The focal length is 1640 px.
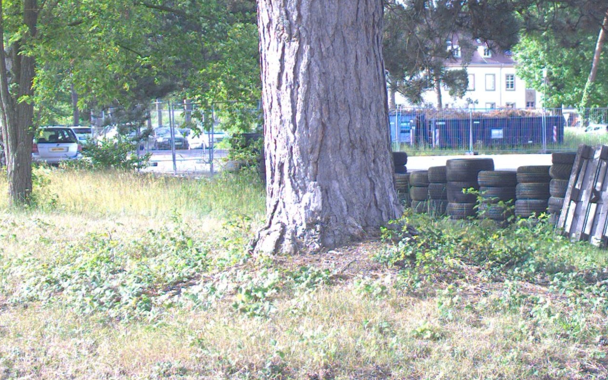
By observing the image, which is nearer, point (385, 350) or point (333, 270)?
point (385, 350)

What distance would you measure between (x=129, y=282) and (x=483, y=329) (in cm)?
282

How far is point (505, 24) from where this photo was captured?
60.5ft

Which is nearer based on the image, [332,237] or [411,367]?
[411,367]

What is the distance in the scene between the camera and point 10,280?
13.3m

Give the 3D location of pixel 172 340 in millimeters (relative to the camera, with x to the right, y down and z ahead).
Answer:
(-728, 831, 9119)

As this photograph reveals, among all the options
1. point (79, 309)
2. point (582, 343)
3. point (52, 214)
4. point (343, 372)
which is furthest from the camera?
point (52, 214)

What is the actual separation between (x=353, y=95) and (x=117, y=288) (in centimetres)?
215

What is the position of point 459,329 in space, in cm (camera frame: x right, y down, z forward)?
(89, 79, 939)

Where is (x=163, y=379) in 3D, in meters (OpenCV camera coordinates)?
(-0.72, 0.96, 8.38)

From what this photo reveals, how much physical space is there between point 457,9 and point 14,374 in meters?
10.4

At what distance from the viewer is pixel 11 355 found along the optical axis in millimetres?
9477

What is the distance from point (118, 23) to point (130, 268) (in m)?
12.4

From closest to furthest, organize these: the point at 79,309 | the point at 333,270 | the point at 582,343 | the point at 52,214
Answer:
the point at 582,343 → the point at 79,309 → the point at 333,270 → the point at 52,214

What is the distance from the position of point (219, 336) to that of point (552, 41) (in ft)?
33.3

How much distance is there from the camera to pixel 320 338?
29.0 feet

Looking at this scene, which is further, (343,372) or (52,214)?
(52,214)

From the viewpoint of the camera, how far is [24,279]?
13.7m

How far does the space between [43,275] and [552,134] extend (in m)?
62.1

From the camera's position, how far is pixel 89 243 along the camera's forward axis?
15.7 meters

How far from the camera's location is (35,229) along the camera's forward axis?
1831 cm

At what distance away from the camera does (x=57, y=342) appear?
974 centimetres

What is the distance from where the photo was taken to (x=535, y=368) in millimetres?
8655
